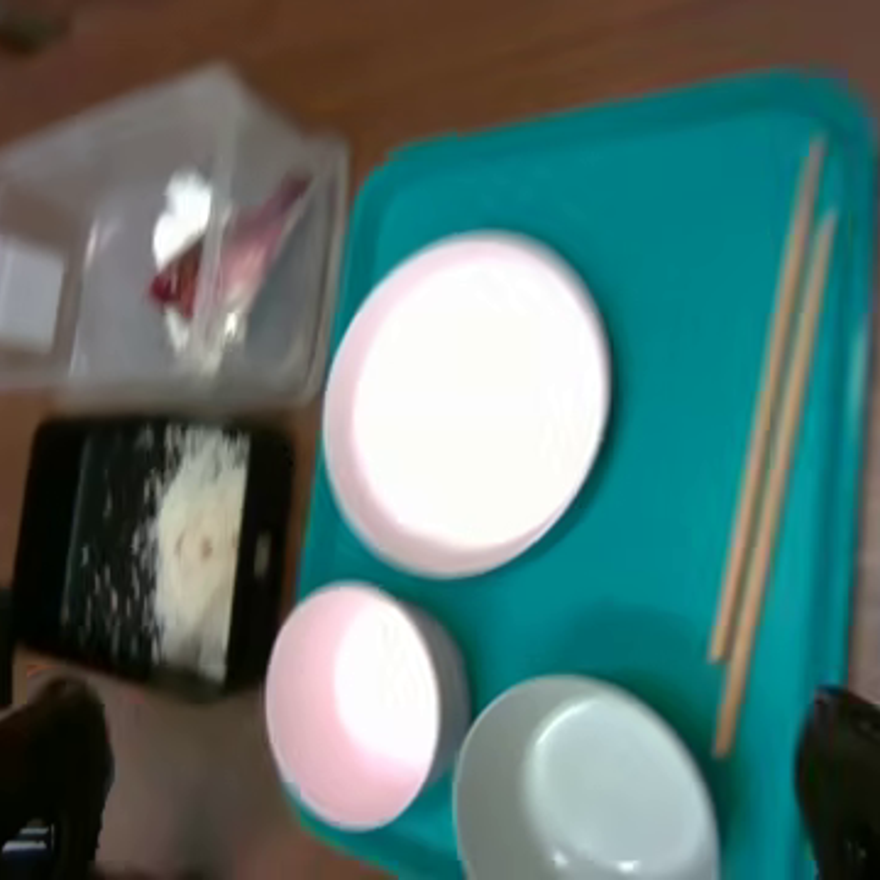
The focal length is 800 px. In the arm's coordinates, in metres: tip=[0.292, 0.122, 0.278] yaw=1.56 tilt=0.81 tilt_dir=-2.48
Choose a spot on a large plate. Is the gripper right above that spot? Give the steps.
Large plate: pixel (470, 404)
Spot straight below the gripper: (825, 623)
Gap right in the image: about -0.173 m
Gap up in the image: about 0.113 m
Image right, in the arm's axes = (cos(yaw), sin(yaw)) = (cos(1.56), sin(1.56)) = (0.011, 1.000)
Image up, in the arm's axes = (-sin(yaw), cos(yaw)) = (-1.000, 0.011)
Move = gap right * image right + gap up * image up = -0.173 * (0.011, 1.000) + 0.113 * (-1.000, 0.011) = (-0.115, -0.172) m
New position = tip + move = (0.292, 0.122) + (-0.115, -0.172) = (0.177, -0.050) m
Distance to move = sqrt((-0.115)^2 + (-0.172)^2) = 0.207 m
Lined up (within 0.02 m)? 0.207 >= 0.02, so no
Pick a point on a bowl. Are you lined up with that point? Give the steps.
Bowl: pixel (592, 783)
Spot straight below the gripper: (825, 623)
Gap right in the image: about -0.104 m
Gap up in the image: about -0.076 m
Image right, in the arm's axes = (cos(yaw), sin(yaw)) = (cos(1.56), sin(1.56)) = (0.011, 1.000)
Image up, in the arm's axes = (-sin(yaw), cos(yaw)) = (-1.000, 0.011)
Move = gap right * image right + gap up * image up = -0.104 * (0.011, 1.000) + (-0.076) * (-1.000, 0.011) = (0.075, -0.105) m
New position = tip + move = (0.292, 0.122) + (0.075, -0.105) = (0.367, 0.017) m
Distance to move = sqrt(0.075^2 + (-0.105)^2) = 0.129 m
Lined up (within 0.02 m)? 0.129 >= 0.02, so no
